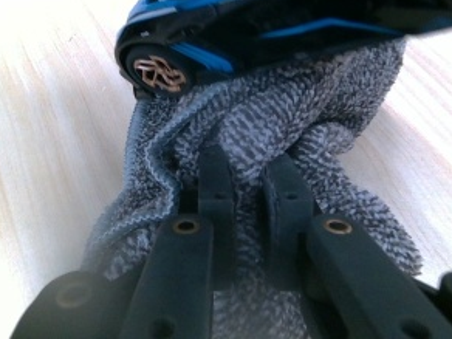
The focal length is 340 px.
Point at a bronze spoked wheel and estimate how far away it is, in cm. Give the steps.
Location: (158, 67)
Edge pixels: (126, 63), (192, 76)
Apparent span = sqrt((192 - 126)^2 + (76 - 63)^2) = 67 px
True span ≈ 2.2 cm
Distance from the camera = focal length * true span / apparent span = 340 * 2.2 / 67 = 11.2 cm
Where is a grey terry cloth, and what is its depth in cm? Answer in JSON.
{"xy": [297, 109], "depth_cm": 9.3}
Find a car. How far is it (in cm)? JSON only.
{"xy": [225, 22], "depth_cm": 8.3}
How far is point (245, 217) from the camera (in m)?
0.090
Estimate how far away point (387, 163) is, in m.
0.148
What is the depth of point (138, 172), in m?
0.098
